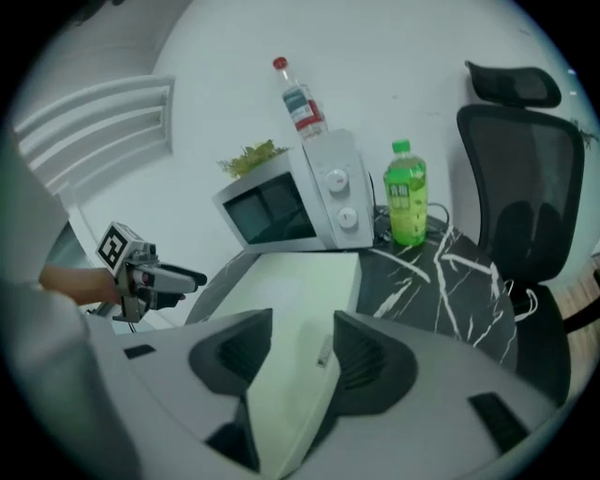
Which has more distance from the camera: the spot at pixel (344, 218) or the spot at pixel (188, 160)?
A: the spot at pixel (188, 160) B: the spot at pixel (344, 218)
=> A
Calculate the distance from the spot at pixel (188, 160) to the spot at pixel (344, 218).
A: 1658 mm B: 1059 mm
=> B
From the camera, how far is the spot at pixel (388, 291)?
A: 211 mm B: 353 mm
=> A
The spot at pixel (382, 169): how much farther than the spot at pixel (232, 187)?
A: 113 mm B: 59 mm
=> A
